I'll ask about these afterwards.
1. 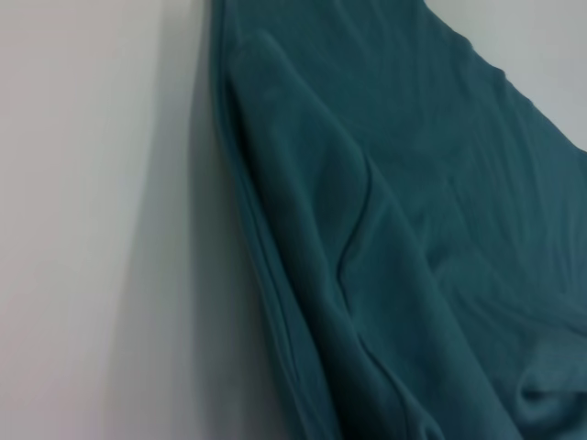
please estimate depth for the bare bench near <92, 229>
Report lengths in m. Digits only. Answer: 0.19
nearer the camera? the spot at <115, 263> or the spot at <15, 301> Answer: spot at <15, 301>
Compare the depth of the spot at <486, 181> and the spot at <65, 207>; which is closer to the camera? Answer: spot at <65, 207>
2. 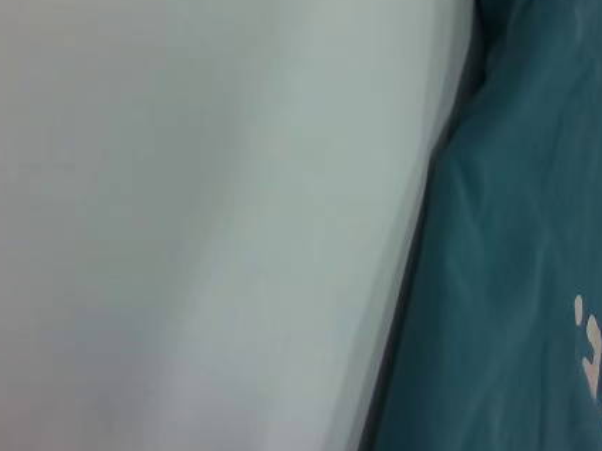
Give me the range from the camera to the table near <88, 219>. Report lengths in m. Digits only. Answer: 0.14
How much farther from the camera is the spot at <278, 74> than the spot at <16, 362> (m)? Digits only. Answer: 0.06
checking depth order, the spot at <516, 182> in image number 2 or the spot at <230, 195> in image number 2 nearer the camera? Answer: spot at <230, 195> in image number 2
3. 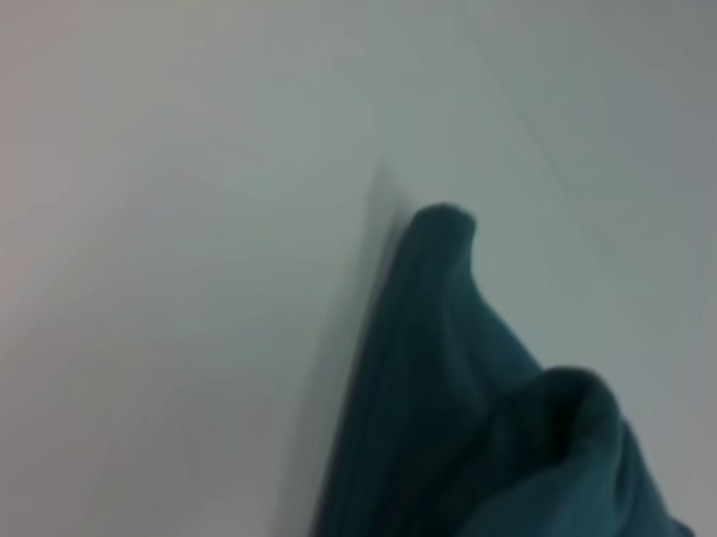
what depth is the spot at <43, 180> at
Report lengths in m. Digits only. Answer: 0.16
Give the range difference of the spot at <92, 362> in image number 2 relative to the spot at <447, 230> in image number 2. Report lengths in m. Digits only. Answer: -0.11
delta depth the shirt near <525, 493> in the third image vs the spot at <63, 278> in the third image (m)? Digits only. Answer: 0.04
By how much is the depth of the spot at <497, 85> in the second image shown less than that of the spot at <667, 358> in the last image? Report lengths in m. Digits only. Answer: 0.13
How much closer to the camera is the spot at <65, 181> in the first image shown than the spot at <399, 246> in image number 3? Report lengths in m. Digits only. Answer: 0.06
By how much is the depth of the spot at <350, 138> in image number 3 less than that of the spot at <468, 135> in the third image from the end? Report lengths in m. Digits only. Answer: 0.18
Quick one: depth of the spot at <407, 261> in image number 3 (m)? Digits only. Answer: 0.25
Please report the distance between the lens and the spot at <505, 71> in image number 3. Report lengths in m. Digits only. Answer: 0.35
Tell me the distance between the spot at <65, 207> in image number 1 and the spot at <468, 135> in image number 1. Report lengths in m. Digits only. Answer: 0.33
